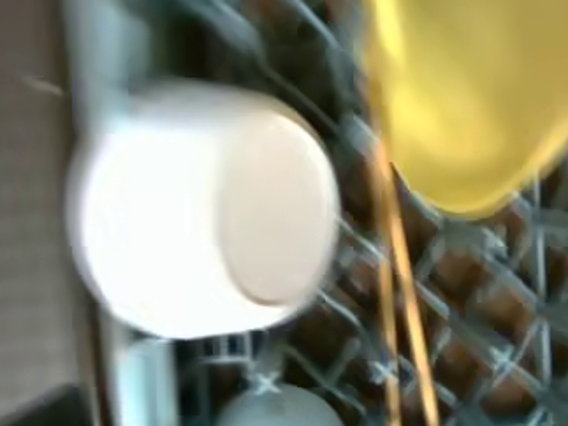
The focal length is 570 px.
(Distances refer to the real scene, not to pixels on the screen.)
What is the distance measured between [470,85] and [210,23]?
0.500ft

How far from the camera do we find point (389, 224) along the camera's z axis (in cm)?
31.5

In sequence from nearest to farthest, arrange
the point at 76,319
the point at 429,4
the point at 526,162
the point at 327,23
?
the point at 526,162, the point at 429,4, the point at 327,23, the point at 76,319

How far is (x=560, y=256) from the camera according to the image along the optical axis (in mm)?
319

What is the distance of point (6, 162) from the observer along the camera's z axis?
13.54 inches

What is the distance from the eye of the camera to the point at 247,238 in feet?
0.765

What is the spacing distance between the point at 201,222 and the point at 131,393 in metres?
0.084

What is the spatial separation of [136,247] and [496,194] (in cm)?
13.7

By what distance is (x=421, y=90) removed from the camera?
0.282 m

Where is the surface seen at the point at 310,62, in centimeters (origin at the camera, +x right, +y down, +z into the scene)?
(1.6, -8.4, 32.2)

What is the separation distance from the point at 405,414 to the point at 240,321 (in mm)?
143

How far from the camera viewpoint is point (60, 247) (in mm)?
344

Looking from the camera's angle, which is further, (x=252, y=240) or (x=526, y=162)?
(x=252, y=240)

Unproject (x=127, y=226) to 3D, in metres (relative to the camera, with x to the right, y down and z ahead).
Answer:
(-0.059, 0.005, 0.225)

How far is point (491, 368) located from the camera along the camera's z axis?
0.327 m

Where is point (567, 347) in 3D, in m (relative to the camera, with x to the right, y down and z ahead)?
(0.168, 0.080, 0.319)

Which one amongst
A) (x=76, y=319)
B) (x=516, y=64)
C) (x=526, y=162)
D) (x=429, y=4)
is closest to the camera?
(x=526, y=162)

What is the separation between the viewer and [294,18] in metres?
0.321

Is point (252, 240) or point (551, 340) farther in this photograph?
point (551, 340)

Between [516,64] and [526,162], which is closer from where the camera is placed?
[526,162]

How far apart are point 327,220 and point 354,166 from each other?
65mm

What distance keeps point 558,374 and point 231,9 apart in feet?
0.926

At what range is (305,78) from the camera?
1.059ft
